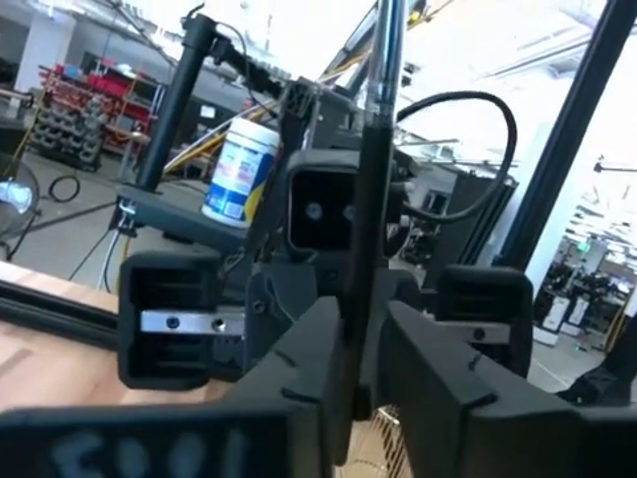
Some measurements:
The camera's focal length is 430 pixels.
Query: ok so the spot at (x=74, y=29) and the spot at (x=615, y=442), which one is further away from the camera in this shot
Result: spot at (x=74, y=29)
Query: Work out which of the spot at (x=61, y=247) and the spot at (x=3, y=278) is closer to the camera.
Result: spot at (x=3, y=278)
Query: So which is further, the spot at (x=453, y=360) or the spot at (x=604, y=195)?
Result: spot at (x=604, y=195)
Query: How far from the camera would you say the spot at (x=132, y=199) is? Answer in inches. Just the number.
Result: 35.3
